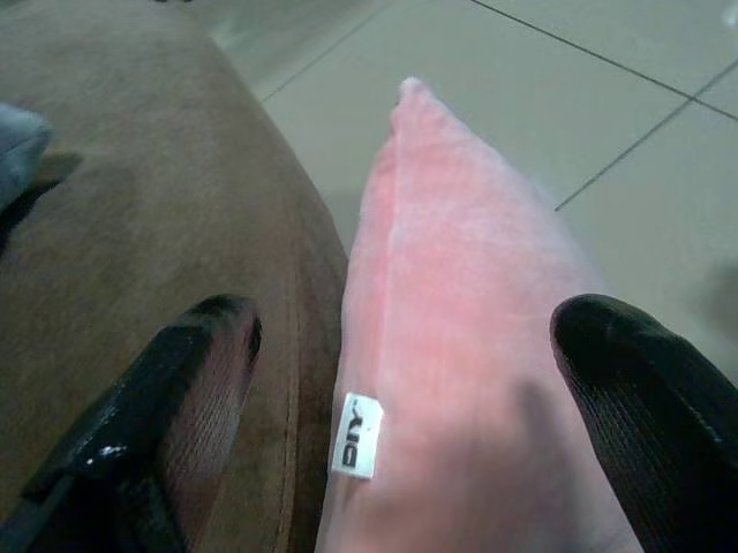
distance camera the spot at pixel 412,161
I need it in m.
0.248 meters

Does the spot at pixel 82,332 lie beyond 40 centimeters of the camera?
no

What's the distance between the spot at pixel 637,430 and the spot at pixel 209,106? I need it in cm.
27.0 centimeters

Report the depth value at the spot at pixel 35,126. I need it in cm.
21.6 centimeters

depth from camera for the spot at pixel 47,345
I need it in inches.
6.8 inches

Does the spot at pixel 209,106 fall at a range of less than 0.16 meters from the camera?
no

